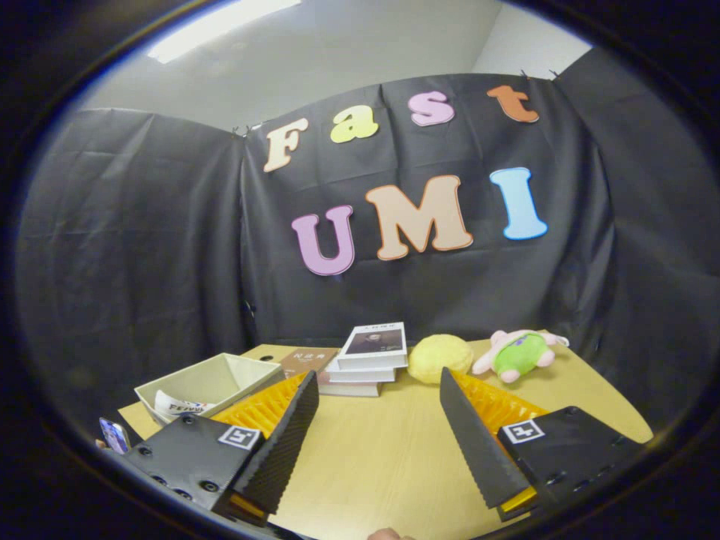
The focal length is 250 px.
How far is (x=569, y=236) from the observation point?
67.1 cm

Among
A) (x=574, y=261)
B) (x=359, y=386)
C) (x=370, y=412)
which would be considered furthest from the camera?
(x=574, y=261)

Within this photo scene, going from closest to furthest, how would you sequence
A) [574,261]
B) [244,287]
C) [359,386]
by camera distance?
[359,386], [574,261], [244,287]

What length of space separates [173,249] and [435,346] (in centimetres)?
116.4

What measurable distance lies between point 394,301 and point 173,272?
102.6 cm

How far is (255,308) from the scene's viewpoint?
121.4 cm

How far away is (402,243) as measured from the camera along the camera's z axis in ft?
3.329

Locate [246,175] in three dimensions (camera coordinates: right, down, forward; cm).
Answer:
(-71.8, -67.2, 131.5)

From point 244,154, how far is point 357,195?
0.980 metres

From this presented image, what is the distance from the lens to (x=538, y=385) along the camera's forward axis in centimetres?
39.6

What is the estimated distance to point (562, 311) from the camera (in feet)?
2.327

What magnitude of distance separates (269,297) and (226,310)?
0.245m

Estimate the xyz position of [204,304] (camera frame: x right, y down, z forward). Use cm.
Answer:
(-75.3, 18.0, 100.2)

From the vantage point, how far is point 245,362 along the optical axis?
1.513 feet

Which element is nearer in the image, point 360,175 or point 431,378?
point 431,378

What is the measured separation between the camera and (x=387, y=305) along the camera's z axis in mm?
1056

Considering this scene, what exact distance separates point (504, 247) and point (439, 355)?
574 millimetres

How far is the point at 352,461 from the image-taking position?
0.996 ft

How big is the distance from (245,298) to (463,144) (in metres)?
1.382

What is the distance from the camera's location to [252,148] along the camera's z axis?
1.348m

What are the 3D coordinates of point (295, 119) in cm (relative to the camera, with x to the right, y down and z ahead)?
(-43.2, -108.5, 123.4)

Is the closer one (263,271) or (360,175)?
(360,175)
